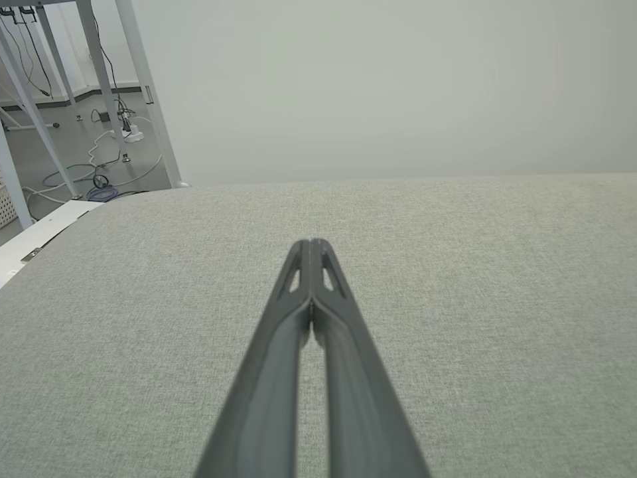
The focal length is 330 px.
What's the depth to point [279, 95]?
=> Estimated at 61.9 cm.
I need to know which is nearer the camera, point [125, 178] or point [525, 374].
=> Point [525, 374].
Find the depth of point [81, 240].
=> The camera is 37.6 cm from point [81, 240].
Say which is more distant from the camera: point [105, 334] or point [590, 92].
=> Point [590, 92] is the more distant one.
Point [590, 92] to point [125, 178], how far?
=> The distance is about 157.8 cm.
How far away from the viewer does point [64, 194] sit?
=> Around 126.2 cm.
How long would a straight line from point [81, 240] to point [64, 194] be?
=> I'd say 118.9 cm.
